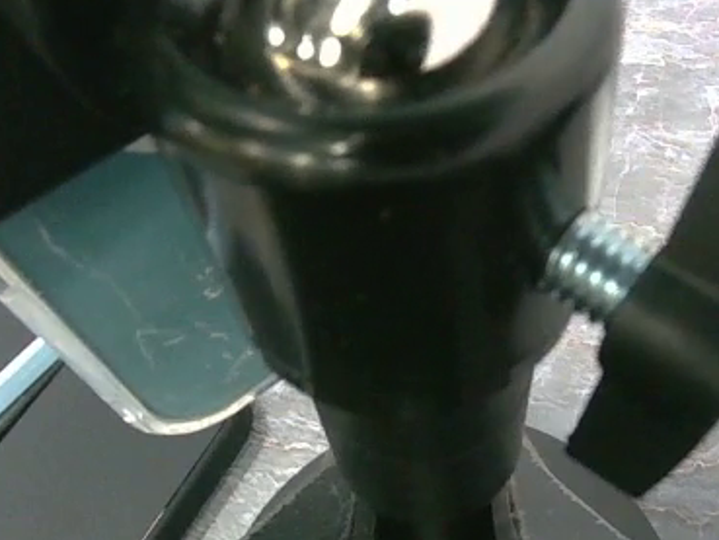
- Looking at this photo, what's the depth of the surface at (328, 505) in inches? Round it.
- The depth is 4 in.
- What distance separates the surface at (529, 100) from the surface at (486, 390) in inches? Round it.
- 1 in or so.
- How far is the surface at (517, 275) away from the surface at (706, 476) in inches? Round it.
- About 7 in apart.
- depth of the surface at (517, 275)
Report lengths in inches. Round it.
- Somewhere near 2 in.
- At what distance from the camera does the surface at (2, 279) appear in inches? Round it.
- Somewhere near 3 in.
- Is the separation between the surface at (439, 377) and the camera under 1 in? Return a boolean.
- False
- is the surface at (486, 390) further away than 1 in from cam
Return a boolean.
- True
